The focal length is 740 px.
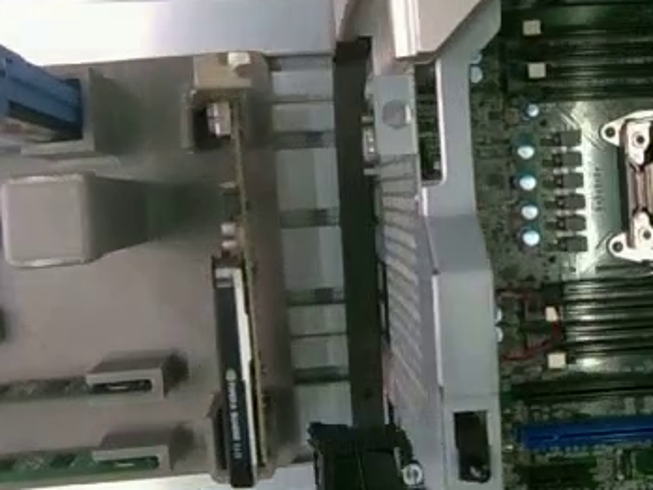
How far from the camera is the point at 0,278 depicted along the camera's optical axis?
362 millimetres

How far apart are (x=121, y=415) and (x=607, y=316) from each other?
9.48 inches

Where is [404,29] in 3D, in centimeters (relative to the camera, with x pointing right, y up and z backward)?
(2.3, 6.3, -21.2)

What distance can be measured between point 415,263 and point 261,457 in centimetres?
11.9

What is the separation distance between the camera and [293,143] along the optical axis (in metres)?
0.371

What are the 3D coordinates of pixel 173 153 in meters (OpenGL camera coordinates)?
(-0.075, 0.046, -0.361)

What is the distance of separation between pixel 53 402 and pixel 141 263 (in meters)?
0.080

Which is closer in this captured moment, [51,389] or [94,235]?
[94,235]

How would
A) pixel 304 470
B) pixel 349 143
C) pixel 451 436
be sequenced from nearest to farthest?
pixel 451 436, pixel 349 143, pixel 304 470

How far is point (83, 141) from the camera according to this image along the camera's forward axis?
1.060ft

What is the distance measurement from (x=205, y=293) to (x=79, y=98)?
11.0 centimetres

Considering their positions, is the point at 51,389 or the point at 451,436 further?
the point at 51,389

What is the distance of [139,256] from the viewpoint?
36.4 centimetres

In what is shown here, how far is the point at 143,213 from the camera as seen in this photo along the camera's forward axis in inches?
13.78

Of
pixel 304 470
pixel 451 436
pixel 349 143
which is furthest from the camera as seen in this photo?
pixel 304 470

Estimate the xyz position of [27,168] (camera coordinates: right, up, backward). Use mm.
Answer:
(-147, 38, -358)

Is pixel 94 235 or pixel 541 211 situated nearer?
pixel 94 235

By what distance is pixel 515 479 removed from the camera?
36.8 cm

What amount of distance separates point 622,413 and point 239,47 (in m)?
0.260

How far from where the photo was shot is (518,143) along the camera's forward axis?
355 millimetres

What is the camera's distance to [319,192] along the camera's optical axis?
0.373 meters

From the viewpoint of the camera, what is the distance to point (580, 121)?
1.166 feet

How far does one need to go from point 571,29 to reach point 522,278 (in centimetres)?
12.3
